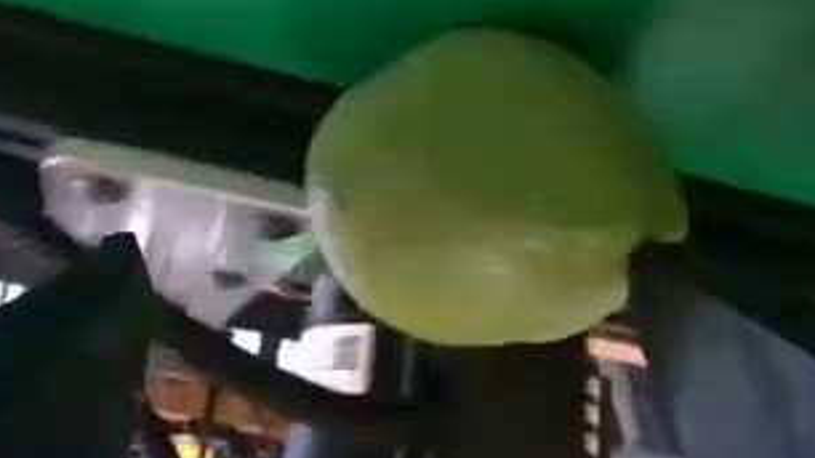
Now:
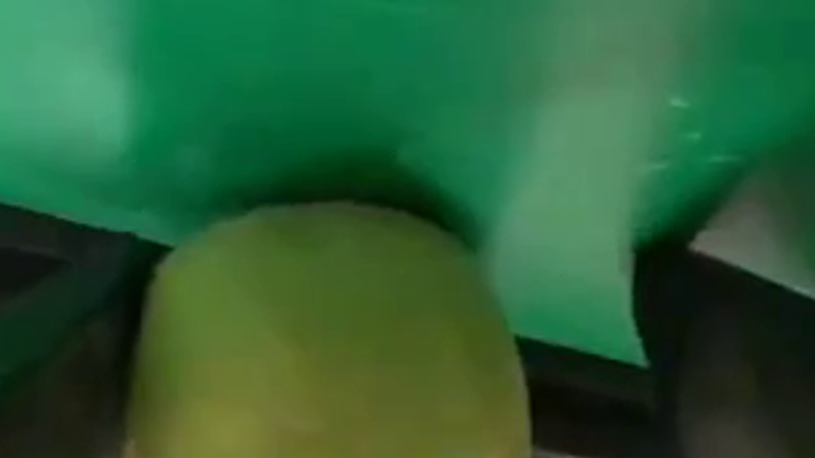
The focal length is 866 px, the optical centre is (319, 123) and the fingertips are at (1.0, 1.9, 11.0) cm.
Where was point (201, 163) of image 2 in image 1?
out of view
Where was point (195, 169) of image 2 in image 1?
[364, 1]
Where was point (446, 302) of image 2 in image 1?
[563, 83]
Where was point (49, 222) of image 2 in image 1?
[237, 68]
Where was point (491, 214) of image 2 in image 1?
[633, 32]
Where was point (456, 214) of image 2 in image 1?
[586, 30]
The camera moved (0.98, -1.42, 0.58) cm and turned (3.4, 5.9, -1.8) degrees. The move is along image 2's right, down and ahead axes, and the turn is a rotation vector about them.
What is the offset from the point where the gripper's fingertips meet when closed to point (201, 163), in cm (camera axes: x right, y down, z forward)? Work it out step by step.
Same point in image 1: out of view, so can't triangulate
Estimated depth ~ 10.6 cm
Right of the camera = (x - centre x) * depth / focal length = (201 - 319) * 10.6 / 866 = -1.4 cm
Down from the camera = (y - centre y) * depth / focal length = (163 - 123) * 10.6 / 866 = 0.5 cm
From the fingertips = (right, down, depth) - fingertips = (-1.4, 0.5, 10.6) - (1.0, 1.9, 11.0) = (-2.4, -1.4, -0.4) cm
Between the fingers? maybe
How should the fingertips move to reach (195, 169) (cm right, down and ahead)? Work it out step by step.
Same point in image 1: (364, 1)
Lens distortion: small
Corrected for the turn = (364, 1) rotated by (-3.4, -5.9, 1.8) degrees = (278, 53)
Parallax in y = 53 - 169 = -116 px
Pixels from centre = 53 - 123 = -70 px
Depth = (focal length * move down - pixels from centre * move ahead) / parallax = (866 * (-1.42) - (-70) * 0.58) / (-116) = (-1229.72 - (-40.6)) / (-116) = -1189.12 / (-116) = 10.3 cm
Right of the camera = (x - centre x) * depth / focal length = (195 - 319) * 10.3 / 866 = -1.5 cm
Down from the camera = (y - centre y) * depth / focal length = (169 - 123) * 10.3 / 866 = 0.5 cm
From the fingertips = (right, down, depth) - fingertips = (-1.5, 0.5, 10.3) - (1.0, 1.9, 11.0) = (-2.5, -1.4, -0.7) cm
Between the fingers? maybe
